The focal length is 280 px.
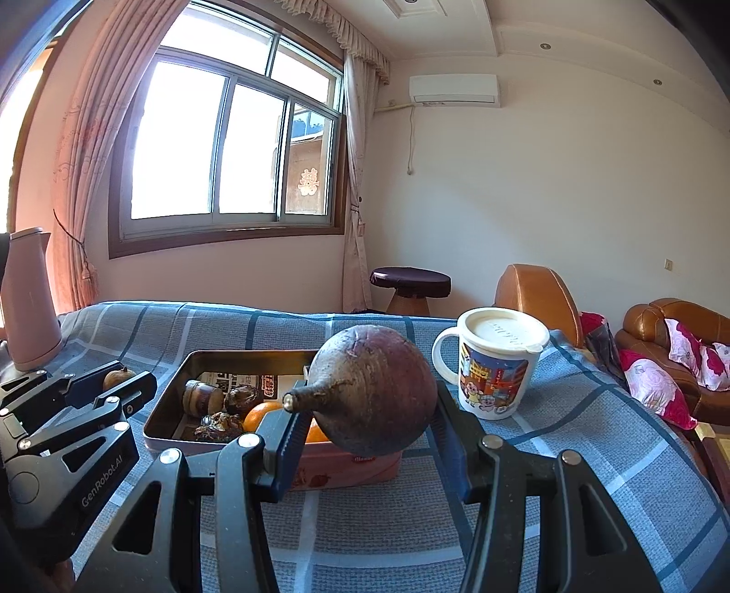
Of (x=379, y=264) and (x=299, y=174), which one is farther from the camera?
(x=379, y=264)

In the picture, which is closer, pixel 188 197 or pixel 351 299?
pixel 188 197

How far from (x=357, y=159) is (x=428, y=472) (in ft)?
7.716

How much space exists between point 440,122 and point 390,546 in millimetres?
2708

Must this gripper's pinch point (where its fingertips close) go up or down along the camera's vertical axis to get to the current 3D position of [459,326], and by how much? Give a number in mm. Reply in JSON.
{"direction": "up", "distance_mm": 24}

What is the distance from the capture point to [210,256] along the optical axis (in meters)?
1.282

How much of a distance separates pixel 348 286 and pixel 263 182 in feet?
3.829

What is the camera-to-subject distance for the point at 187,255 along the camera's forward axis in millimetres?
1154

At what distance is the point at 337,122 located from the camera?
195.8 cm

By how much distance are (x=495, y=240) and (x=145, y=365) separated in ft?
7.785

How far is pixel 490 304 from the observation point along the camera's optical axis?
2260mm

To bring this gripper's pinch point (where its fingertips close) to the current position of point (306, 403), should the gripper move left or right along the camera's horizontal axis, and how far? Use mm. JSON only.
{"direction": "left", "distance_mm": 19}

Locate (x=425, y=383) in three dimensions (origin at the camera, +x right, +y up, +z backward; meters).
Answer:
(0.020, -0.024, -0.092)

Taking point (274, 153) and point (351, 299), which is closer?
point (274, 153)

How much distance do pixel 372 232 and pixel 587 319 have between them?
195.9 centimetres

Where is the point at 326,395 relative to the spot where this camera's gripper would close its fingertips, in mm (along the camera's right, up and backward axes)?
(-14, 11, 45)

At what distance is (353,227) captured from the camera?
2311 mm

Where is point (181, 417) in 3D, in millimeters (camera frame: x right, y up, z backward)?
(-182, -101, -215)

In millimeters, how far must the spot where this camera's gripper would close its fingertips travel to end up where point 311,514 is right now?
112

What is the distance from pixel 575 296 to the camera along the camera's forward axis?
6.204 feet

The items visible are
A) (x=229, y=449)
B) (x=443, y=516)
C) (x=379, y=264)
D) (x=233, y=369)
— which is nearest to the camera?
(x=229, y=449)

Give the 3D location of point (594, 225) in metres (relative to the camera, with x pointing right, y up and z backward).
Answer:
(1.868, 0.731, -1.664)

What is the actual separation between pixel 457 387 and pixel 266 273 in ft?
5.209

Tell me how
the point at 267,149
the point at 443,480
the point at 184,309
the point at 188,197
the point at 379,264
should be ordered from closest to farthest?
1. the point at 443,480
2. the point at 184,309
3. the point at 188,197
4. the point at 267,149
5. the point at 379,264

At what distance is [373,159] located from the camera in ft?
7.721

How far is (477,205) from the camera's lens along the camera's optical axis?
6.881 feet

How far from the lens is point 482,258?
7.206ft
